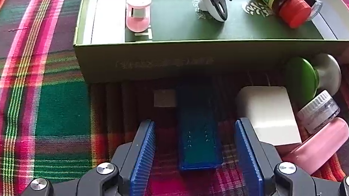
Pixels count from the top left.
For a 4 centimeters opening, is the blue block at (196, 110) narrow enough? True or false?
true
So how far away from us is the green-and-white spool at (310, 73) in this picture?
The green-and-white spool at (310, 73) sits 13.4 centimeters from the camera.
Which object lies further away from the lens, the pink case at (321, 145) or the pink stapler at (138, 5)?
Comparing the pink case at (321, 145) with the pink stapler at (138, 5), the object at greater depth is the pink stapler.
